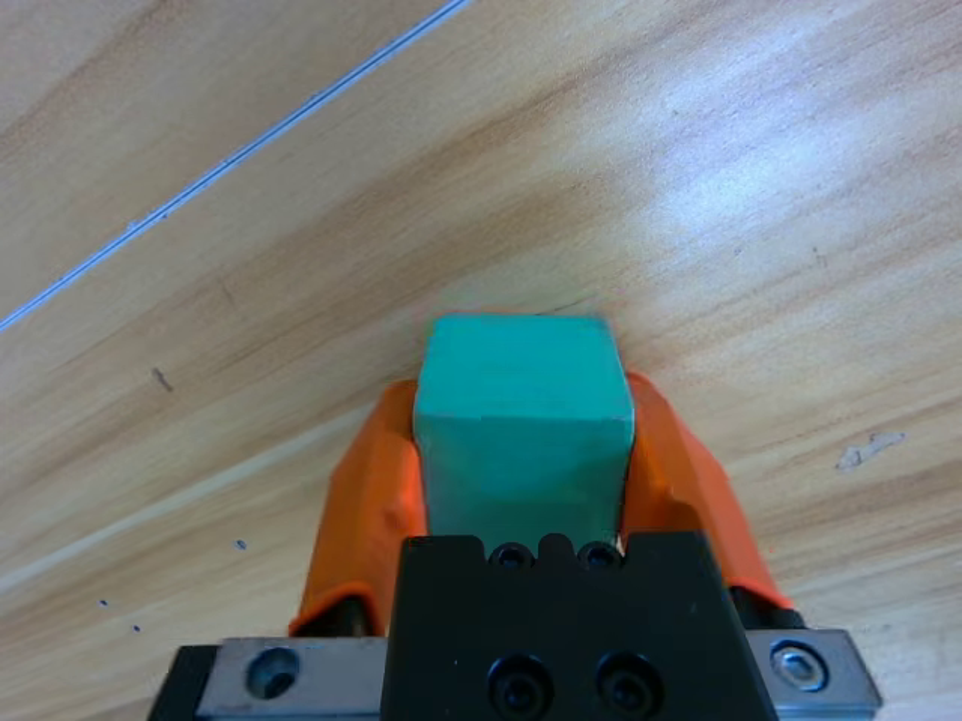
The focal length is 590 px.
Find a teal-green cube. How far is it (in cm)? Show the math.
Pixel: (522, 406)
Endpoints: (415, 433), (633, 433)
Span in pixels = 633 - 415 = 218 px
True span ≈ 4.0 cm
Distance = focal length × true span / span in pixels = 590 × 4.0 / 218 = 10.8 cm
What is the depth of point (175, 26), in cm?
11.5
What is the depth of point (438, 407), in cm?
11.0
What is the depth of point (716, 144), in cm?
11.8
